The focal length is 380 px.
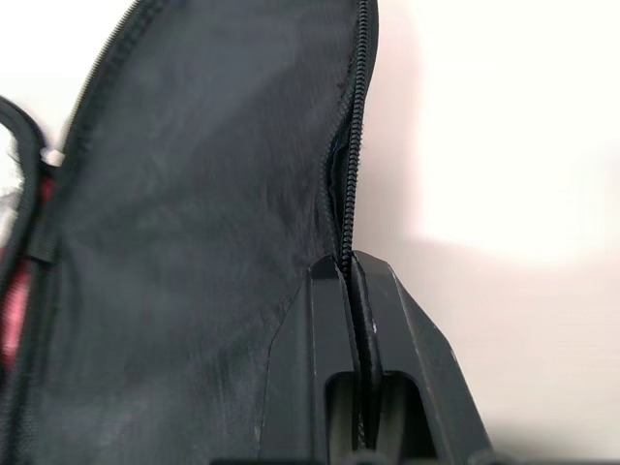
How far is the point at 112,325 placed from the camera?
0.475 feet

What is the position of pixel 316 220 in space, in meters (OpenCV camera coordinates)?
(0.003, -0.004, 0.114)

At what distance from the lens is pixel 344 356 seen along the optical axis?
6.1 cm

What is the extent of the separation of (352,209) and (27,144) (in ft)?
0.647

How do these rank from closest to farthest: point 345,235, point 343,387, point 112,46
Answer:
point 343,387 → point 345,235 → point 112,46

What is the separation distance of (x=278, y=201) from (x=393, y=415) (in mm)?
78

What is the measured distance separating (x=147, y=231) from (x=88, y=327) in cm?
4.5

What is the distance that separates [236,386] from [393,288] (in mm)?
60

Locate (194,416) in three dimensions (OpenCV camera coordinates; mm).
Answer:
(-32, 54, 111)

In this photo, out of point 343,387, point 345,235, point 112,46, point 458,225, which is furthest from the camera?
point 112,46

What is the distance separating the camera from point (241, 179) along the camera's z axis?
137 mm

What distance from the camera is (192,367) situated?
119mm

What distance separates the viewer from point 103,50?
0.209m

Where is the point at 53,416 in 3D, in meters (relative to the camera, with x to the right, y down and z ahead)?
(-0.093, 0.068, 0.140)

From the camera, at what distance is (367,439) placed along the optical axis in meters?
0.067

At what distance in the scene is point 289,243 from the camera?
118mm

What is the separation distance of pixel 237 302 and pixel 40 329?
0.099m

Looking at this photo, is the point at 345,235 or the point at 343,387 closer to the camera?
the point at 343,387

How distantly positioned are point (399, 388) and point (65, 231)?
17.1cm

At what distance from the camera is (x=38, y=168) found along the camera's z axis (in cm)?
19.0

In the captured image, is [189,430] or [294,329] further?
[189,430]

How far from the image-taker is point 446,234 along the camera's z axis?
0.418 feet

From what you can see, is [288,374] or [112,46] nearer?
[288,374]
